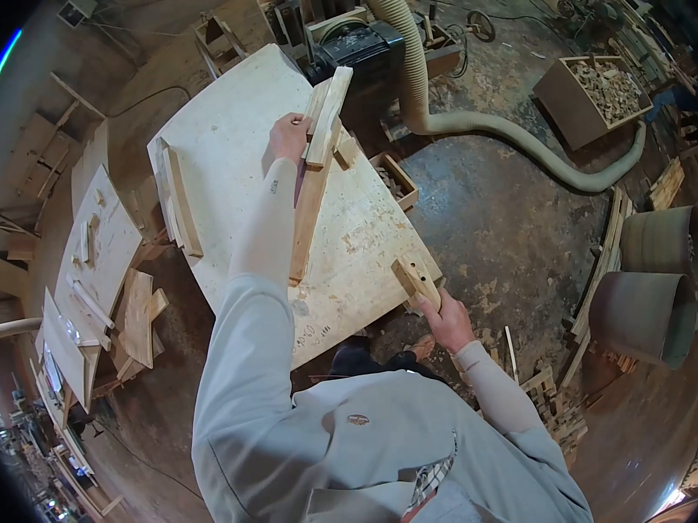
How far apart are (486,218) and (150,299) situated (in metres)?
1.709

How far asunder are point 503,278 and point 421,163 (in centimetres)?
85.0

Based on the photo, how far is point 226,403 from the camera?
0.661ft

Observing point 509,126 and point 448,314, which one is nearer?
point 448,314

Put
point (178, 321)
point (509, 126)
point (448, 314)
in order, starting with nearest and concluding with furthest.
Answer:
point (448, 314) → point (509, 126) → point (178, 321)

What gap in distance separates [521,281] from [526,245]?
0.235 metres

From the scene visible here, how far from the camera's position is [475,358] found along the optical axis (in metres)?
0.447

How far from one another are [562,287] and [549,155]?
92.7 centimetres

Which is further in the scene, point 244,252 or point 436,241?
point 436,241

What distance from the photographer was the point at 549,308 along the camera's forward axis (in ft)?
4.521

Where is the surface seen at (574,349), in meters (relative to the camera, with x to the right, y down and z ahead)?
(1.548, 0.611, 1.296)

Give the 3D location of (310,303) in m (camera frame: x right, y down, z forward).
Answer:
(-0.084, 0.092, 0.585)

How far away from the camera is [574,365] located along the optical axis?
1.231 m

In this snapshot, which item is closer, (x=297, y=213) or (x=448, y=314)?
(x=448, y=314)

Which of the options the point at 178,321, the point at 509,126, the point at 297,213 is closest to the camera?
the point at 297,213

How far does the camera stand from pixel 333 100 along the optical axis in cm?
53.7

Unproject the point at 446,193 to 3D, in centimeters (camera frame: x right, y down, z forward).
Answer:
(57.3, -40.5, 147.8)

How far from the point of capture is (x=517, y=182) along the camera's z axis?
4.701 ft

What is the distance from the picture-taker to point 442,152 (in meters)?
1.476

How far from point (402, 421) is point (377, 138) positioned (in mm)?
1333

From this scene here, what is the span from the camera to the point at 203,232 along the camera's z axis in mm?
609

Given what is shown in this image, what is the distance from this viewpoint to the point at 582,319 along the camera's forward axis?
122.5cm

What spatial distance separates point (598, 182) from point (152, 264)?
3381mm
